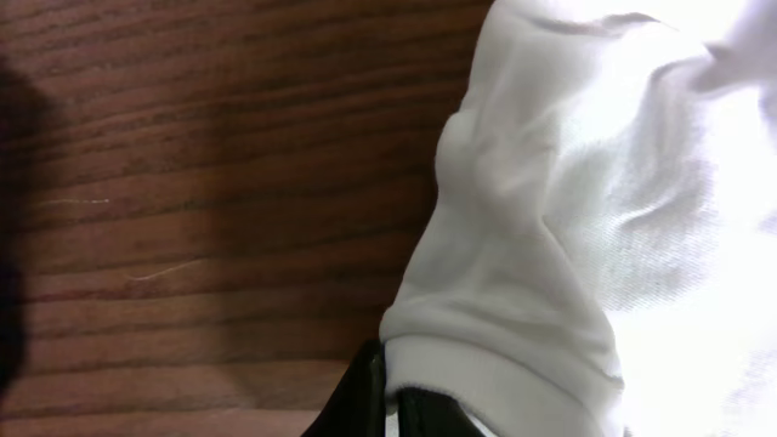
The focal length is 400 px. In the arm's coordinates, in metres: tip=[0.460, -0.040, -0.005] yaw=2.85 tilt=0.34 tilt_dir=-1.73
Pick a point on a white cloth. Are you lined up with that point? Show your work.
White cloth: pixel (605, 211)
Spot straight below the gripper: (388, 351)
Offset right in the picture ≈ 0.047 m
Offset up in the picture ≈ 0.037 m
Picture right, in the arm's axes = (cos(yaw), sin(yaw)) = (cos(2.85), sin(2.85)) = (-0.958, 0.287)
Picture up, in the arm's axes = (-sin(yaw), cos(yaw)) = (-0.287, -0.958)
Move = offset right × picture right + offset up × picture up = 0.047 × (-0.958, 0.287) + 0.037 × (-0.287, -0.958) = (-0.056, -0.022) m
New position = tip + move = (0.460, -0.040) + (-0.056, -0.022) = (0.404, -0.062) m
Length of the move = √((-0.056)² + (-0.022)²) = 0.060 m
Lined up (within 0.02 m)? 0.060 ≥ 0.02, so no
